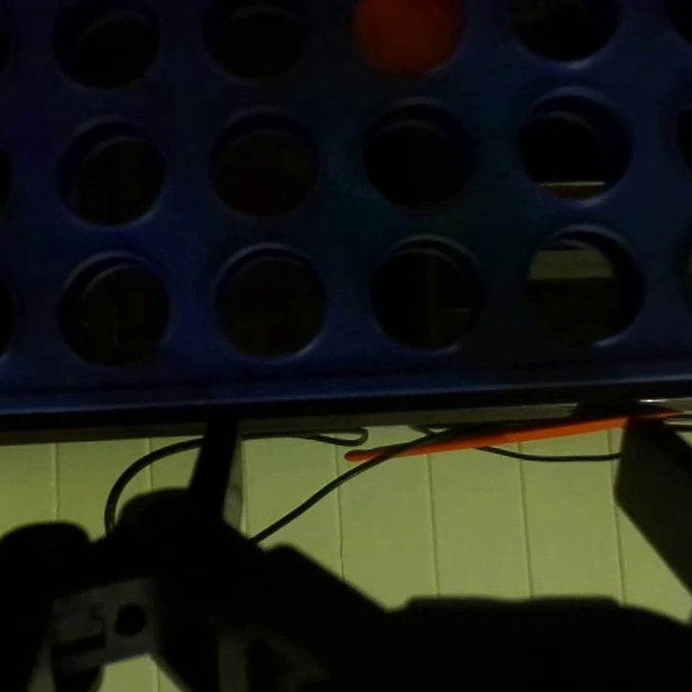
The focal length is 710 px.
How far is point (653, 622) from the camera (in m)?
0.093
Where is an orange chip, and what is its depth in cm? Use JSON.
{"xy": [407, 33], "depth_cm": 16.5}
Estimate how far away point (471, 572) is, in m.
0.617
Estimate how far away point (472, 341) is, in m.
0.157
